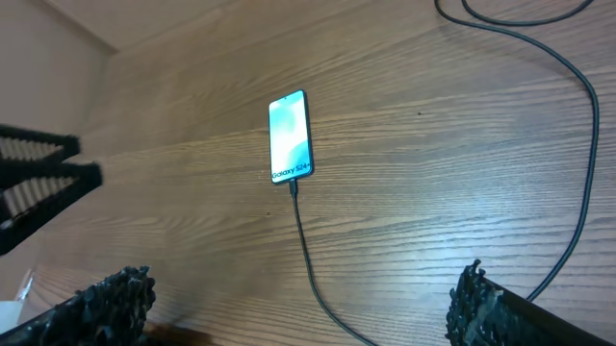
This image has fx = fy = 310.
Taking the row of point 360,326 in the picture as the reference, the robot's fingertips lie above it.
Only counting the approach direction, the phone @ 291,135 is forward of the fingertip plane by 42.6 centimetres.
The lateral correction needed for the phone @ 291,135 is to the left.
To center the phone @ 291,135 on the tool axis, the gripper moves 2.6 centimetres to the left and 8.9 centimetres down.
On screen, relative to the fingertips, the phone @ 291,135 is higher.
